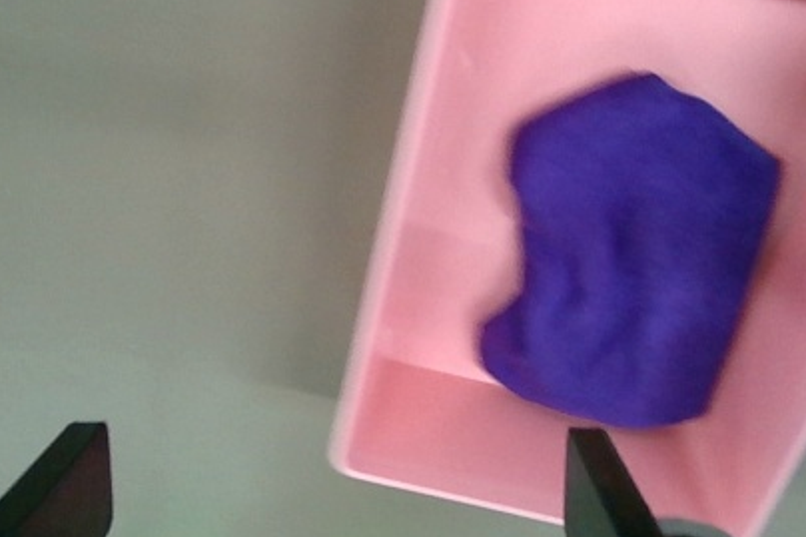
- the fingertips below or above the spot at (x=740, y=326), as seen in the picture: below
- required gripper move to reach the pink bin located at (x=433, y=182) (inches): 1.4 to the right / 0.4 up / 12.4 forward
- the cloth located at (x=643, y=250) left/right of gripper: right
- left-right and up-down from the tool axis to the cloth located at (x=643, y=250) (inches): 6.3 to the right / 1.0 down
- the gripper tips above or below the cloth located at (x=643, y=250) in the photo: below
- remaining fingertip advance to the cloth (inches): 11.5
